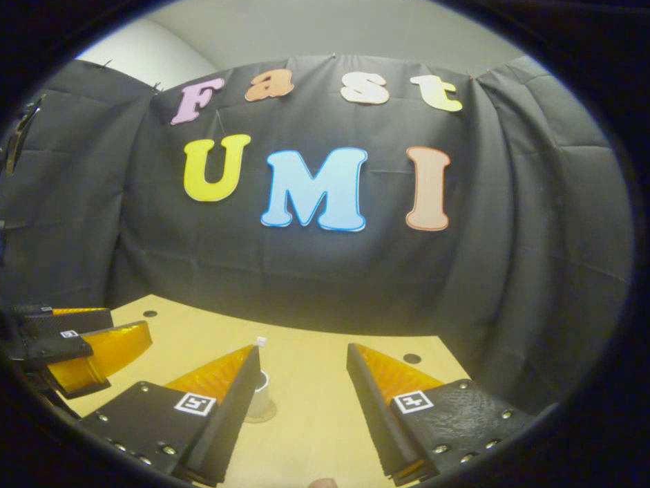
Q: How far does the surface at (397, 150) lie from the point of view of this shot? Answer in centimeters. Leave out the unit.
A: 65.3
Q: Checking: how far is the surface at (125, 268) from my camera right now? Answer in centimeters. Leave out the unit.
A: 76.3
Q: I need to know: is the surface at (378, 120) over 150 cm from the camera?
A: no
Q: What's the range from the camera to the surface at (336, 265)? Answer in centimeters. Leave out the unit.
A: 68.6
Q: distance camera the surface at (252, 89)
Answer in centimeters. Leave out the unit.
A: 73.3
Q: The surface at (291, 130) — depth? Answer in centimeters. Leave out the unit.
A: 71.6
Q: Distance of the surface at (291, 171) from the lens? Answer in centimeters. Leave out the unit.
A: 71.0
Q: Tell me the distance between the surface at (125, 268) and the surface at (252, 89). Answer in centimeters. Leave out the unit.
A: 115.2
